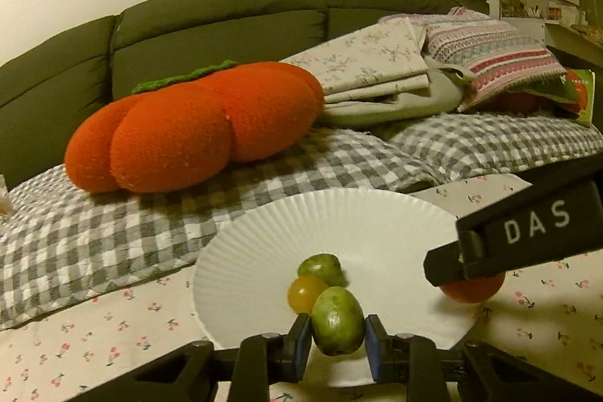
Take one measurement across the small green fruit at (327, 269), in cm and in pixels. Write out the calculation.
Actual span ≈ 3.4 cm
Opposite edges: (303, 261), (345, 275)
Span in pixels = √((345 − 303)² + (275 − 261)²) = 44 px
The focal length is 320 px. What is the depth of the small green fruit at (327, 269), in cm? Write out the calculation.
Distance = focal length × actual span / span in pixels = 320 × 3.4 / 44 = 24.7 cm
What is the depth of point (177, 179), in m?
0.27
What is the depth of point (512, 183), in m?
0.36
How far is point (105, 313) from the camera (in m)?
0.23
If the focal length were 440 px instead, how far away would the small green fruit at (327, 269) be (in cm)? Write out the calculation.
Distance = focal length × actual span / span in pixels = 440 × 3.4 / 44 = 34.0 cm
